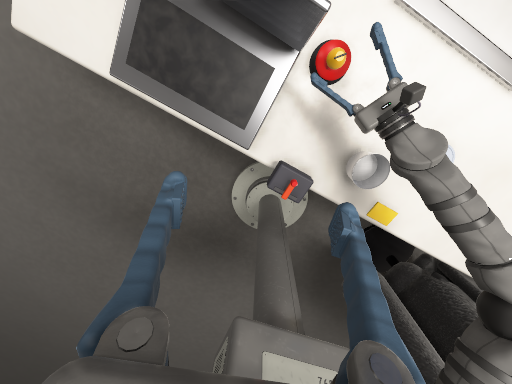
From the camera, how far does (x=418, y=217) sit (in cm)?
71.4

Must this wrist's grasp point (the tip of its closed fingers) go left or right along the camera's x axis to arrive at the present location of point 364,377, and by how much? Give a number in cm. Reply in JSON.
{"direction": "right", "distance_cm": 2.8}

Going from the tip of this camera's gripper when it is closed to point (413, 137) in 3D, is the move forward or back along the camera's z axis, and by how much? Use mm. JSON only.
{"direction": "forward", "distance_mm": 199}

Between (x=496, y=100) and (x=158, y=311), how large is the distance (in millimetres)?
910

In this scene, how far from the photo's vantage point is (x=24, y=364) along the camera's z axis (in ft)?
8.03

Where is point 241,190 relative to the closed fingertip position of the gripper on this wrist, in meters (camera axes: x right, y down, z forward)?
(-0.106, -0.020, 1.252)

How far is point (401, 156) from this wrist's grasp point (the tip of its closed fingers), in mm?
347

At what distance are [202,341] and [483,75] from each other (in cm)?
275.3

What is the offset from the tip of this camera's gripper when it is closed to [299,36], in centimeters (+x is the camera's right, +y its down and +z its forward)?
(8.8, -34.0, 25.7)

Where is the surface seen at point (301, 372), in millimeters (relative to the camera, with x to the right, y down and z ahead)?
(93, 369, 417)

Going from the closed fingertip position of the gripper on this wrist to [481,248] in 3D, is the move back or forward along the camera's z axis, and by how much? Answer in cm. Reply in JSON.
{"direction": "forward", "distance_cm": 17.9}

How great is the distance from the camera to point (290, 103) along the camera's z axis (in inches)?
23.17

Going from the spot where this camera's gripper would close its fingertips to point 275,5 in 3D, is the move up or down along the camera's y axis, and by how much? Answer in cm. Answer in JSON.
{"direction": "up", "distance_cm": 34.4}

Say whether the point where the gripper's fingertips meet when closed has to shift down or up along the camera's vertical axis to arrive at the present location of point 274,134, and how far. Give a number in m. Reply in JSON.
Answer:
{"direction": "up", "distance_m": 0.185}

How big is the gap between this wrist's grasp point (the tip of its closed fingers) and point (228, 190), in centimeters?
132.2

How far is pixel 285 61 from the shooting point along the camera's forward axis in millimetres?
536

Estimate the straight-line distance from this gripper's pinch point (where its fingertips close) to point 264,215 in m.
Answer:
0.92

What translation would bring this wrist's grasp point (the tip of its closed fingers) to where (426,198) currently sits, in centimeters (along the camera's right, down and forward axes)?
(32.3, 0.3, 21.5)

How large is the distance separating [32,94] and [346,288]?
1.98 m

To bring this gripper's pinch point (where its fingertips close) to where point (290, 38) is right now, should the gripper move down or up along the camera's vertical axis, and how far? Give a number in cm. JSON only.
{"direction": "up", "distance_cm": 36.4}
